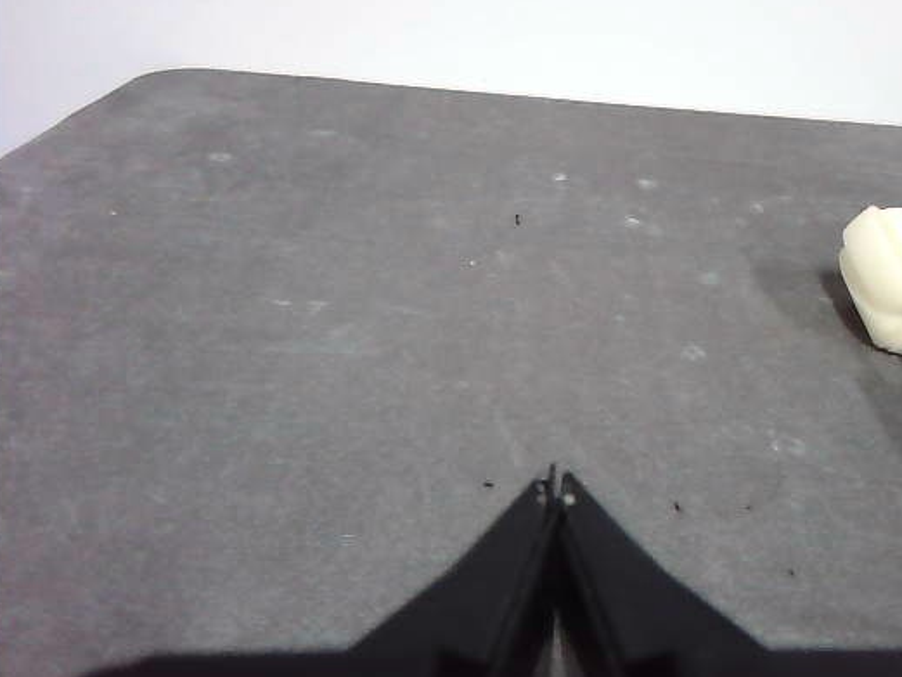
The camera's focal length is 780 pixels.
hand lateral shift for the sponge	Right by 172 millimeters
the sponge forward separation from the fingertips along the tool axis	271 millimeters
